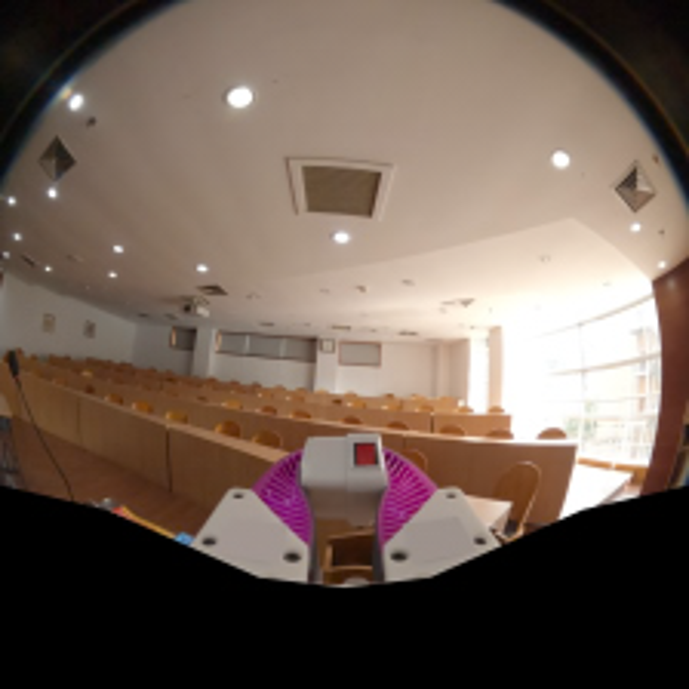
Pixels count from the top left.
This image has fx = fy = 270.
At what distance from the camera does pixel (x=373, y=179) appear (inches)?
approximately 50.1 in
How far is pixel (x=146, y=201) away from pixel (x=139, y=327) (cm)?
approximately 774.7 cm
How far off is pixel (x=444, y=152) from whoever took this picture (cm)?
approximately 97.0 cm
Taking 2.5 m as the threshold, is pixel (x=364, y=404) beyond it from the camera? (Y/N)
Y
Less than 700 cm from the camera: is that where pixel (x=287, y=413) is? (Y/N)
Y
